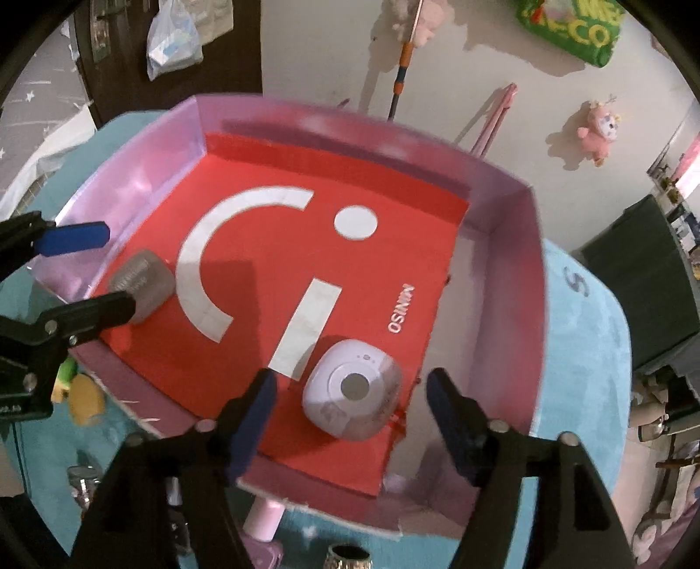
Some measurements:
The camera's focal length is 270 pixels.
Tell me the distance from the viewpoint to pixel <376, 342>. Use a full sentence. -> Looking through the camera, pixel <376, 342> is about 16.1 centimetres away.
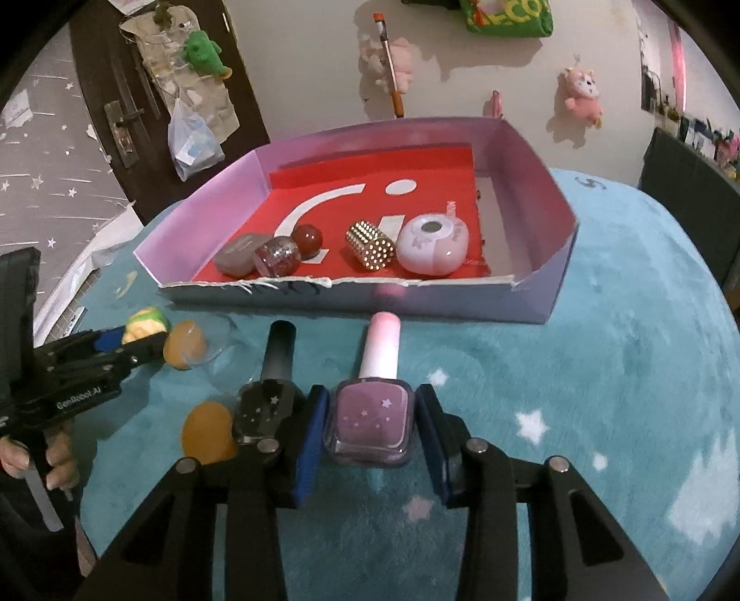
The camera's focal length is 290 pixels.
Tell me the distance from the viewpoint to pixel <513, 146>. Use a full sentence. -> Looking through the camera, pixel <513, 146> is about 19.8 centimetres away.
